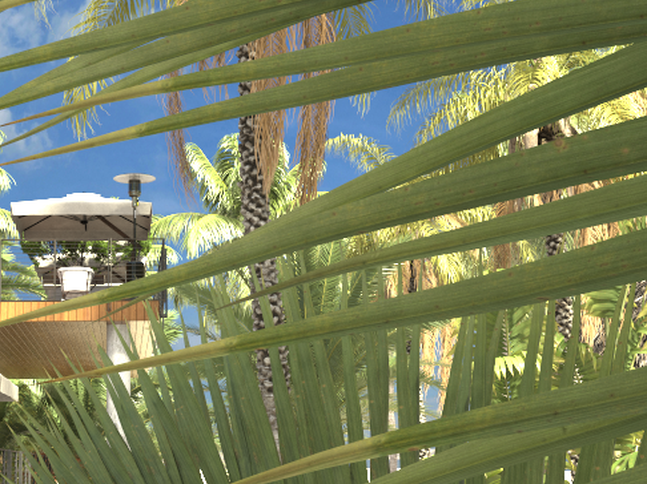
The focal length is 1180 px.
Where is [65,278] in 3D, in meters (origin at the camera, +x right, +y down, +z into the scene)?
(-4.35, 0.62, 19.66)

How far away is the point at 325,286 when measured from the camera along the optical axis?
17504 millimetres

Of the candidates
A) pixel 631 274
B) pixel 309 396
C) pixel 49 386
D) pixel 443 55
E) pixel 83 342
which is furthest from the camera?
pixel 49 386

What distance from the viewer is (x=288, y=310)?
1.20 metres

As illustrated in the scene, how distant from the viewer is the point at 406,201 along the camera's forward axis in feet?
0.86

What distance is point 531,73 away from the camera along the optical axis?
17.2 metres

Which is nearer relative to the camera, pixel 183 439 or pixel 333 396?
pixel 333 396

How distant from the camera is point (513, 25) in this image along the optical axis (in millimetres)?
246

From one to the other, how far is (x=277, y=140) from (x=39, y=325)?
5993 mm

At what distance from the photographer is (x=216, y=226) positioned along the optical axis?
45.3 m

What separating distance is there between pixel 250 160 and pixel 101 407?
46.7 feet

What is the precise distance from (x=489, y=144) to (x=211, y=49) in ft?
0.33

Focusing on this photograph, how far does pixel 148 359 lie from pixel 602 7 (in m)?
0.12

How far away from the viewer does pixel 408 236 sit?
62.7ft

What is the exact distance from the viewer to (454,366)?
1043 millimetres

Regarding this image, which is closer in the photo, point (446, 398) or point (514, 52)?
point (514, 52)

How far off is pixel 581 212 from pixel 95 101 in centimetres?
10

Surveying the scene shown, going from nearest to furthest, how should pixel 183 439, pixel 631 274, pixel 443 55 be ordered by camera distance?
pixel 631 274, pixel 443 55, pixel 183 439

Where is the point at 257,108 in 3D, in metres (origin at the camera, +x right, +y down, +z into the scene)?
(-0.01, -0.03, 0.25)

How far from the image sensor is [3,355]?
23.2 meters

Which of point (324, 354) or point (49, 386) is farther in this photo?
point (49, 386)

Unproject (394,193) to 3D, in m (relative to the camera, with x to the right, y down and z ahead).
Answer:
(0.02, -0.01, 0.26)

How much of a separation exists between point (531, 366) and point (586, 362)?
9084mm
